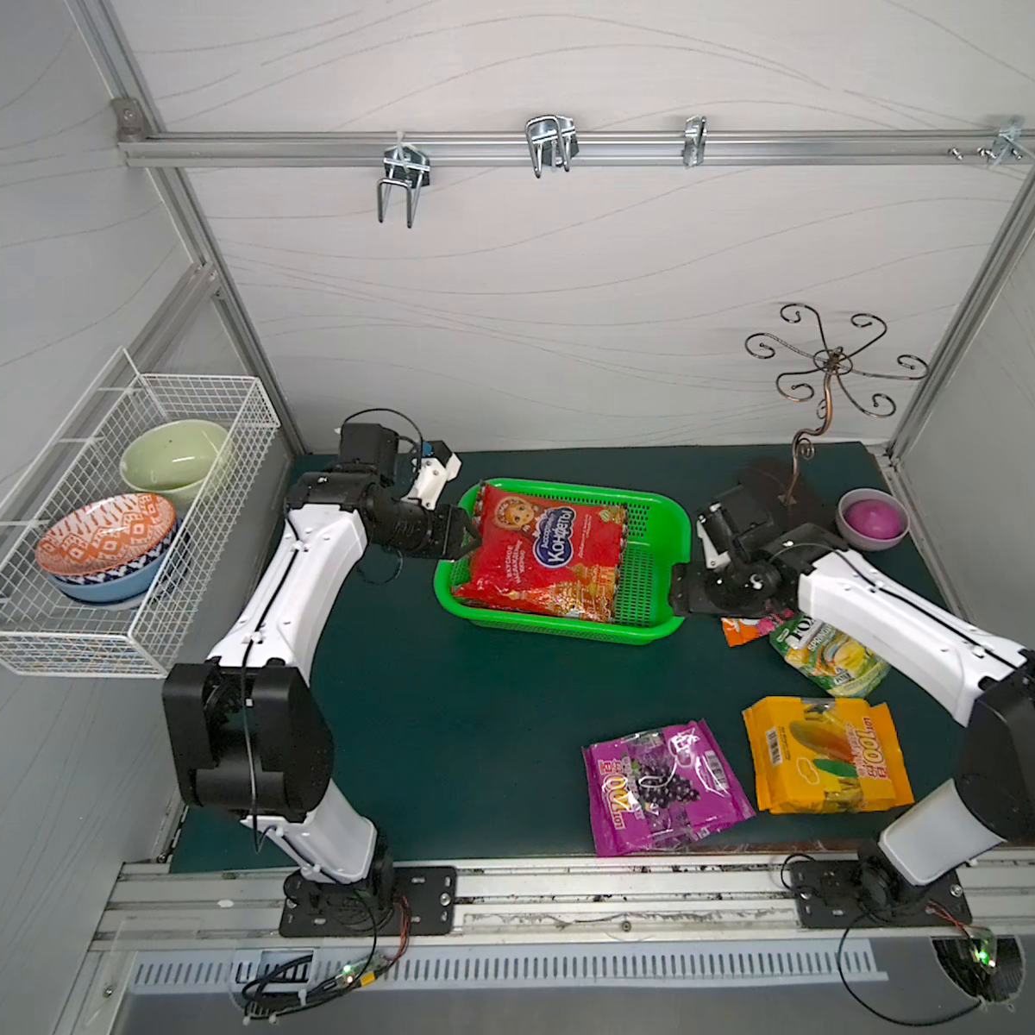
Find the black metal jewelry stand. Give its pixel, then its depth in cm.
(832, 364), 91.2 cm
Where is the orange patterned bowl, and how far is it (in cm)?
(104, 534), 64.8 cm
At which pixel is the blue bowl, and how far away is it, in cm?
(129, 580), 57.9 cm
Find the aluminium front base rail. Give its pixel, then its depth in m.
(197, 900), 0.763 m
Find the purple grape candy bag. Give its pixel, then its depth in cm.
(666, 787), 78.5 cm
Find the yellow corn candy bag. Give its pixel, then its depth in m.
(811, 755), 0.810 m
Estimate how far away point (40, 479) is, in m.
0.65
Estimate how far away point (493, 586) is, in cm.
93.6
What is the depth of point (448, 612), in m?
0.91
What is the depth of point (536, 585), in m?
0.94
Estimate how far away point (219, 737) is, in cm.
47.7
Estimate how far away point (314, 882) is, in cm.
63.2
